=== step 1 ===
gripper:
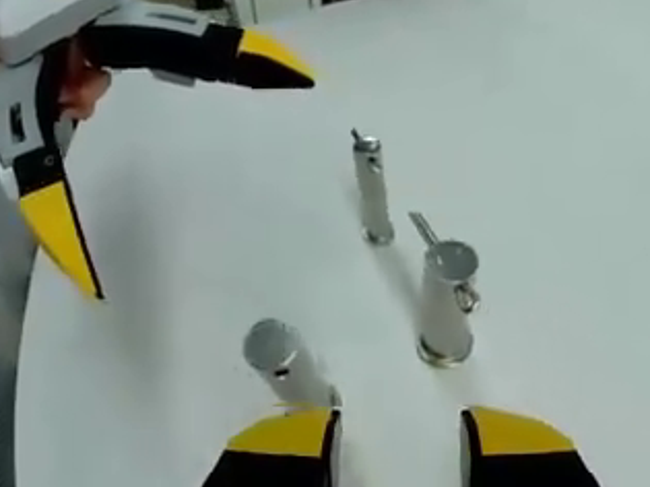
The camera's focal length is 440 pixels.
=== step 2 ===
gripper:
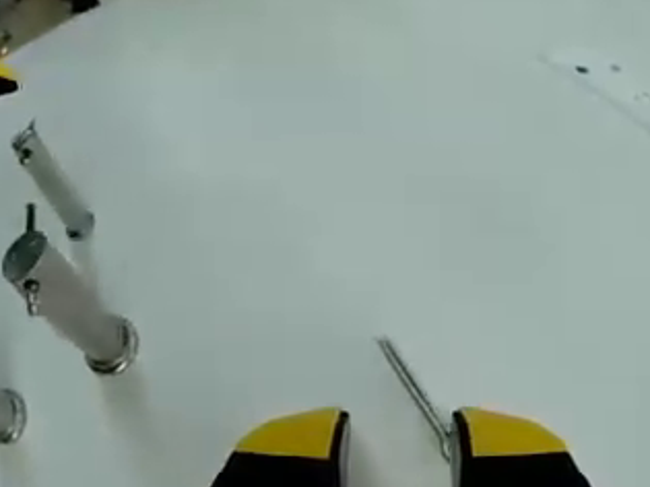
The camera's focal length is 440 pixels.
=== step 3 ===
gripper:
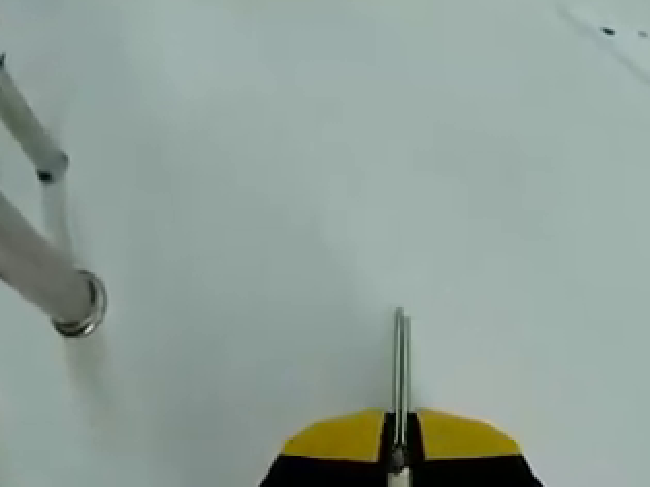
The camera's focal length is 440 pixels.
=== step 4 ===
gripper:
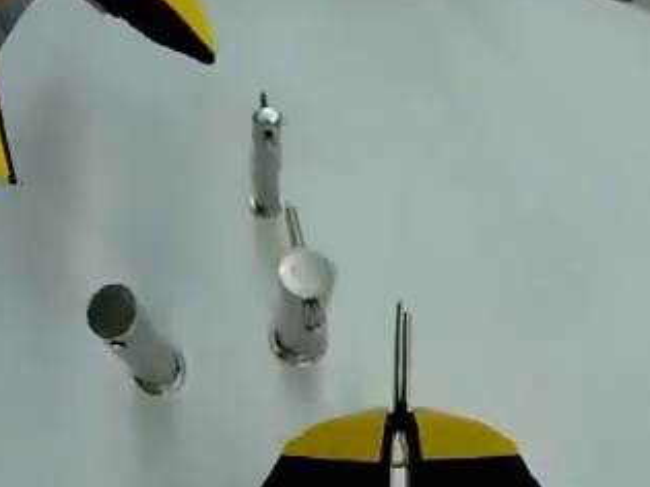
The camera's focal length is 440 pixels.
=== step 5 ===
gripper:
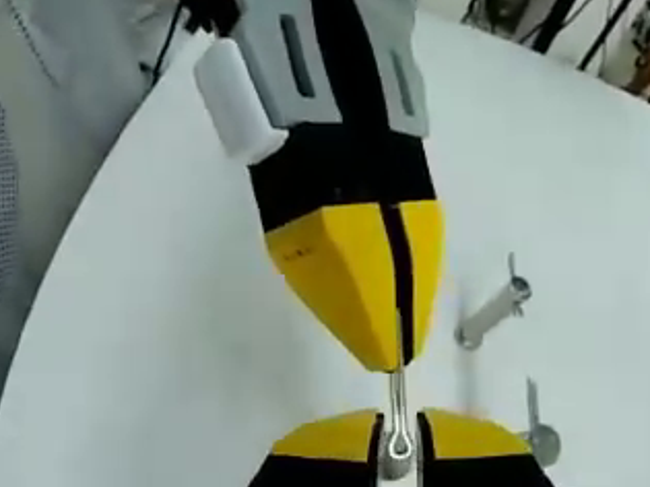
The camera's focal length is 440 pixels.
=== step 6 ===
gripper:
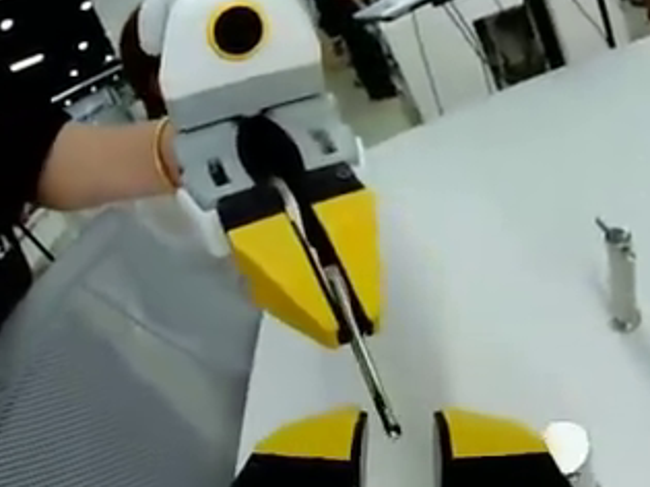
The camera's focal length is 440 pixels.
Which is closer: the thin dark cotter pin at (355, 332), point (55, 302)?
the thin dark cotter pin at (355, 332)

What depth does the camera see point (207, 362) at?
approximately 34.2cm

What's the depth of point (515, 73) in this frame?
approximately 216.9cm

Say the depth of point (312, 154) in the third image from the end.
approximately 26.3cm

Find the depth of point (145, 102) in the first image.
approximately 43.1cm

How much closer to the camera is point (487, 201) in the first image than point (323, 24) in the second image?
7.4cm

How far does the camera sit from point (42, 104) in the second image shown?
approximately 30.7cm

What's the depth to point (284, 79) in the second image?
approximately 27.2cm

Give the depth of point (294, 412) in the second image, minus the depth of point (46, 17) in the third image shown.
-12.6cm

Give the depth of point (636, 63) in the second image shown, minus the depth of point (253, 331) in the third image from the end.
6.6cm

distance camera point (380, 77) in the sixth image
approximately 348.4cm

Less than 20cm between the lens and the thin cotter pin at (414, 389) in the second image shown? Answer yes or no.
yes

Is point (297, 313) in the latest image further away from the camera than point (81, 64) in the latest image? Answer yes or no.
no

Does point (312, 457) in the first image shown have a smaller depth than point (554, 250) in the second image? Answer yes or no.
yes

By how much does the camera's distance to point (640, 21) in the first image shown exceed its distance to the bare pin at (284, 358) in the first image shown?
approximately 27.1cm

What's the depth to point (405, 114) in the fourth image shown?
approximately 29.5cm

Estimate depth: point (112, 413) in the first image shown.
approximately 19.8cm

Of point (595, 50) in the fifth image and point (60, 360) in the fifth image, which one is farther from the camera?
point (595, 50) in the fifth image

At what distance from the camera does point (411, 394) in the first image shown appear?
approximately 18.1cm

